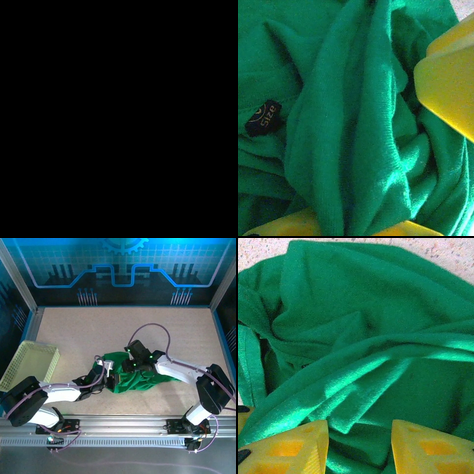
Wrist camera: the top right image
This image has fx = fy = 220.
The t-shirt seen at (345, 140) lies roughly 4.1 centimetres from the fingertips.
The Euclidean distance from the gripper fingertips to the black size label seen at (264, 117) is 5.4 centimetres.
